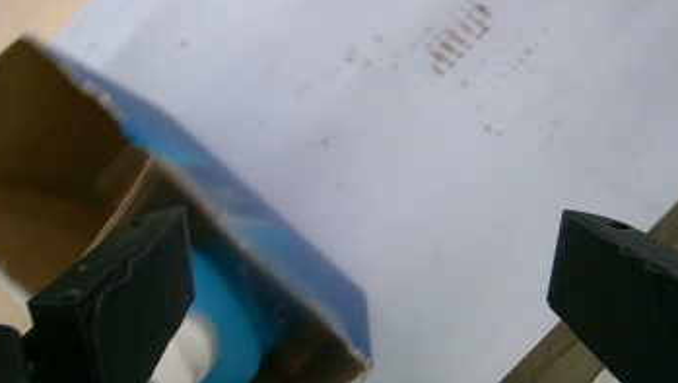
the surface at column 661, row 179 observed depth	37.0 centimeters.
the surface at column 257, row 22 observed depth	37.7 centimeters.
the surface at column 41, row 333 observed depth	5.9 centimeters.
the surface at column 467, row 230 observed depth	37.1 centimeters.
